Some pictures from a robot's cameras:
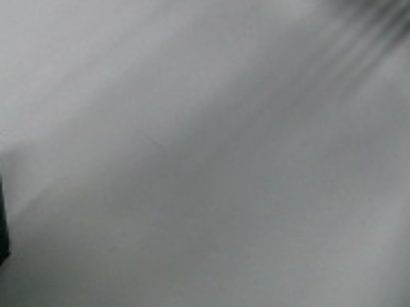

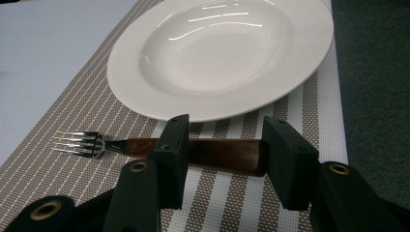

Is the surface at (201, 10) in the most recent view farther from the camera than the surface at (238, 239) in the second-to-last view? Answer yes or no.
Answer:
yes
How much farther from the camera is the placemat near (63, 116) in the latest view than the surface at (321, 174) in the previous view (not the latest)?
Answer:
112 mm
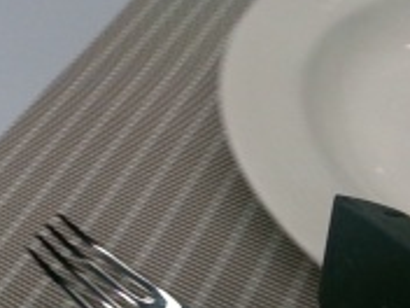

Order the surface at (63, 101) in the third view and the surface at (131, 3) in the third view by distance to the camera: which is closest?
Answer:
the surface at (63, 101) in the third view
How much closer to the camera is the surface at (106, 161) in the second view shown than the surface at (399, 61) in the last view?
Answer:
55 mm
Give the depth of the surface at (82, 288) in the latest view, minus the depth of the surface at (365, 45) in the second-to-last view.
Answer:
-1037 mm
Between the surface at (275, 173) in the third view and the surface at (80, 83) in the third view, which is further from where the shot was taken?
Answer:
the surface at (80, 83) in the third view
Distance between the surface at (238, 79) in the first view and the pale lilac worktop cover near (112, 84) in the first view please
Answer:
35 mm
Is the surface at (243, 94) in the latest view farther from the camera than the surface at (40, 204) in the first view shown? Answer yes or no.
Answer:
yes
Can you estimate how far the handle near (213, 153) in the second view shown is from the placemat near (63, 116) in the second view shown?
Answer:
214 mm
